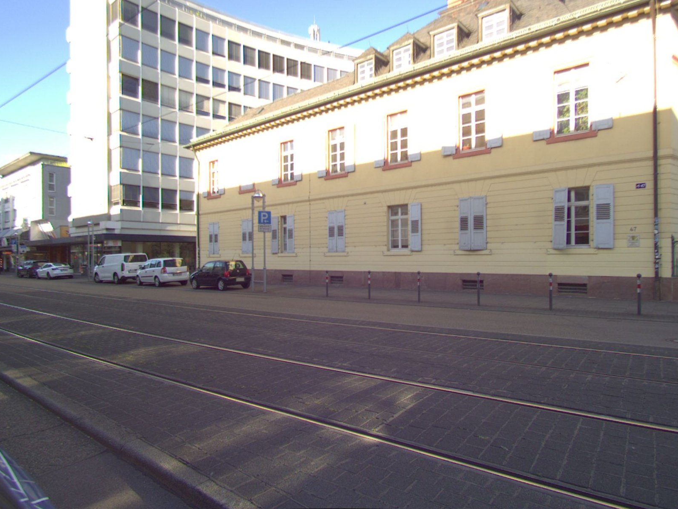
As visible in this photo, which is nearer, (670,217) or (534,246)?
(670,217)

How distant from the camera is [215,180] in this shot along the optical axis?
1096 inches

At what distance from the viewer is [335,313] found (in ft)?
38.7

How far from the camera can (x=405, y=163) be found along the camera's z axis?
726 inches

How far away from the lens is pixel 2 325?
9680 mm

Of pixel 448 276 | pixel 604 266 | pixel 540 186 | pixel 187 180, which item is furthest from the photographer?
pixel 187 180

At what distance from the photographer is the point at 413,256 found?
716 inches

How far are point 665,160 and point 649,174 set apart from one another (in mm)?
531

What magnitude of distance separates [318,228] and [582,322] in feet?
46.3

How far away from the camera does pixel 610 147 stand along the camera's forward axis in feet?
44.6

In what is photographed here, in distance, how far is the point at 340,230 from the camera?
20783 mm

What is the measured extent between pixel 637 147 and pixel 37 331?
16.8 metres

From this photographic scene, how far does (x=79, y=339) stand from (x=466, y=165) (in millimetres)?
14114

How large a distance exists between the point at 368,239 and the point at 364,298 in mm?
4513

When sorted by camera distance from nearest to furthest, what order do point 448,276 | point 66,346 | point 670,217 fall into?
point 66,346, point 670,217, point 448,276

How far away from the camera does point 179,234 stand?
136 ft

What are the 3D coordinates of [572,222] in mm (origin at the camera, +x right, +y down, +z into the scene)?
(8023, -1079, 14456)

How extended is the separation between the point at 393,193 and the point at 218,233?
13.4 metres

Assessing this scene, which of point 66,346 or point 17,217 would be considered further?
point 17,217

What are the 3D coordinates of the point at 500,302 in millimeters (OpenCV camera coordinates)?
(5133, 1473, 13424)

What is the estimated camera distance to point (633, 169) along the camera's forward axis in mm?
13218

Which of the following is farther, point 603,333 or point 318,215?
point 318,215

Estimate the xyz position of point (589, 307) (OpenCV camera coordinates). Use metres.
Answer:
(7.04, 1.46, 11.86)
